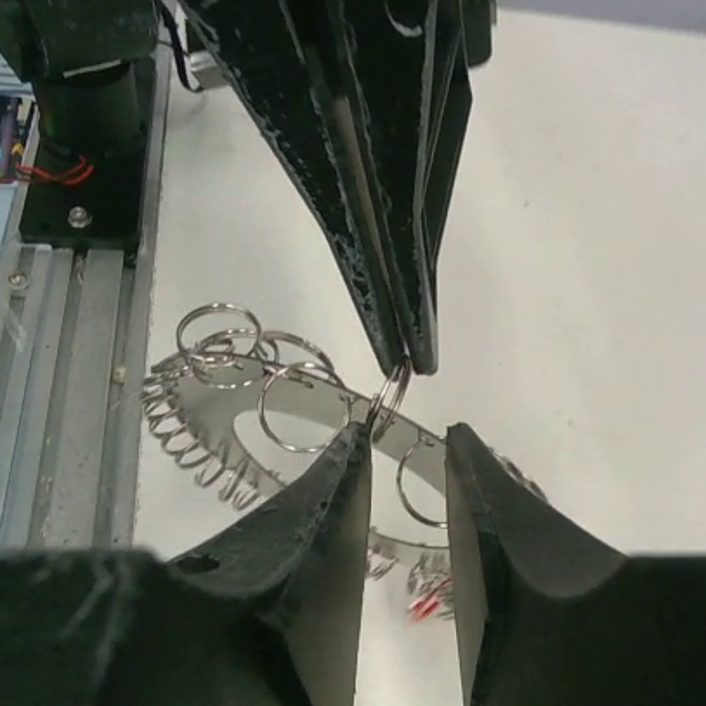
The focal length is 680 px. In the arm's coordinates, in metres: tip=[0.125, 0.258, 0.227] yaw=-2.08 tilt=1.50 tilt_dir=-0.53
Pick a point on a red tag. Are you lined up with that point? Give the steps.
Red tag: at (427, 597)
Going straight down, the gripper lands at: (323, 649)
Gap right in the picture: about 0.050 m
Gap up in the picture: about 0.027 m
Picture right, in the arm's axes = (cos(yaw), sin(yaw)) = (cos(-2.08), sin(-2.08)) = (-0.487, -0.873)
Picture up, in the arm's axes = (-sin(yaw), cos(yaw)) = (0.873, -0.487)
Move = gap right * picture right + gap up * picture up = 0.050 * (-0.487, -0.873) + 0.027 * (0.873, -0.487) = (-0.001, -0.057) m
Target = tip + move = (0.125, 0.258) + (-0.001, -0.057) = (0.124, 0.201) m
Distance to move = sqrt((-0.001)^2 + (-0.057)^2) = 0.057 m
Lined up (within 0.02 m)? 0.057 >= 0.02, so no
